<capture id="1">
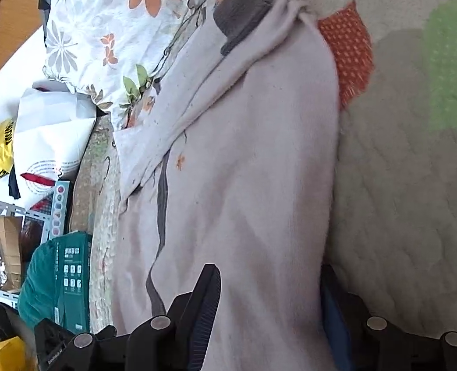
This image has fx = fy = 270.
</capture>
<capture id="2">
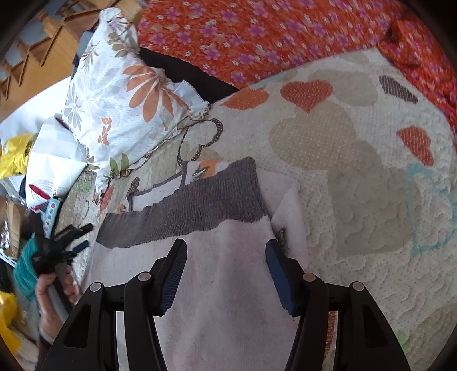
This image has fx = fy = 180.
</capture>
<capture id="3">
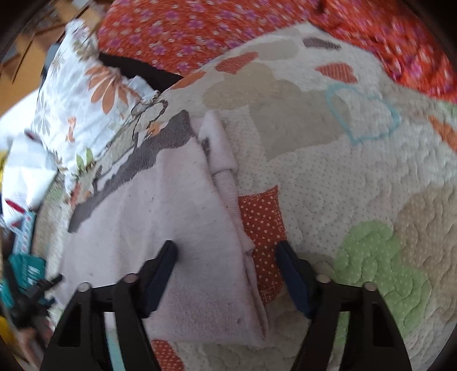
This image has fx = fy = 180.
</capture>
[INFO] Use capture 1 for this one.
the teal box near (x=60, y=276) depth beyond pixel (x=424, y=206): 0.583 m.
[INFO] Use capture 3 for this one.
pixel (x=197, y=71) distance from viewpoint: 0.321 m.
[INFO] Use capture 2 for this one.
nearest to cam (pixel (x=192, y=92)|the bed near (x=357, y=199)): The bed near (x=357, y=199).
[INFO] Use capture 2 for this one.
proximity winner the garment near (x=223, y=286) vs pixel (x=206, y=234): The garment near (x=223, y=286).
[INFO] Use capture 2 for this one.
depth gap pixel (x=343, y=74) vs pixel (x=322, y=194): 0.039 m.
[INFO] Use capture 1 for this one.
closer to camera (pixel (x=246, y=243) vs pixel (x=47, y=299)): Pixel (x=246, y=243).
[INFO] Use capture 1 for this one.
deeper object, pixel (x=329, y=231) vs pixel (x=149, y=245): Pixel (x=149, y=245).
